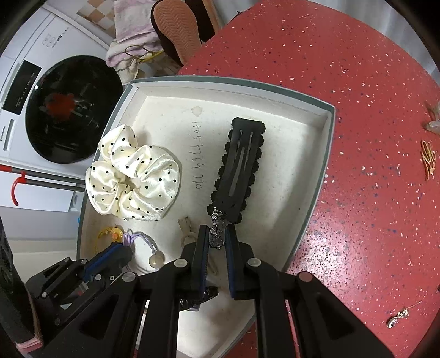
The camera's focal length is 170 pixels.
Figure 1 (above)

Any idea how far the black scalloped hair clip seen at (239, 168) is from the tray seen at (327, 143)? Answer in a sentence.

The estimated distance from the tray seen at (327, 143) to the black scalloped hair clip seen at (239, 168) is 2.6 inches.

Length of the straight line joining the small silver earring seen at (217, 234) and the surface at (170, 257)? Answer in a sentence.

Between the small silver earring seen at (217, 234) and the surface at (170, 257), the distance is 2.1 inches.

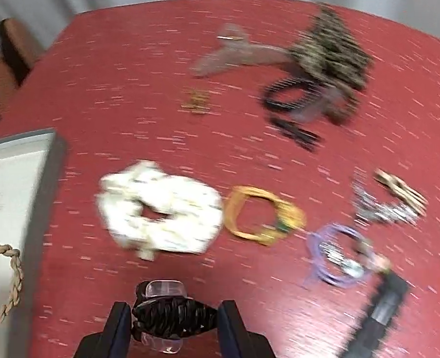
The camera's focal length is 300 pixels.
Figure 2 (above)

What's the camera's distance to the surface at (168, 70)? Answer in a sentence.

Looking through the camera, the surface at (168, 70) is about 14.3 inches away.

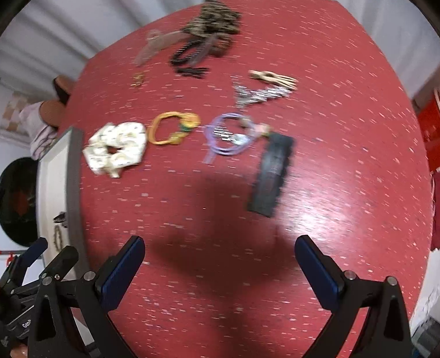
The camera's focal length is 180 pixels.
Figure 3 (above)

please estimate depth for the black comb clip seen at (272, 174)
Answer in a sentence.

The black comb clip seen at (272, 174) lies at roughly 6.5 inches from the camera.

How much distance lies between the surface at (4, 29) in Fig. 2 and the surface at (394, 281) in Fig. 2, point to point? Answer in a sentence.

Measured point to point, the surface at (4, 29) in Fig. 2 and the surface at (394, 281) in Fig. 2 are 33.3 inches apart.

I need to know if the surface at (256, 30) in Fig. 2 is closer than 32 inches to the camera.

Yes.

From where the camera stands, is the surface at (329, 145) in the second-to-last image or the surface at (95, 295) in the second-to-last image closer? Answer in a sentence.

When the surface at (329, 145) in the second-to-last image and the surface at (95, 295) in the second-to-last image are compared by distance to the camera, the closer is the surface at (95, 295) in the second-to-last image.

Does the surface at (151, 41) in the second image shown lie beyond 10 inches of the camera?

Yes.

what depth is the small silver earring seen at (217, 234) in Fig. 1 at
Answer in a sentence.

The distance between the camera and the small silver earring seen at (217, 234) in Fig. 1 comes out to 5.1 inches.

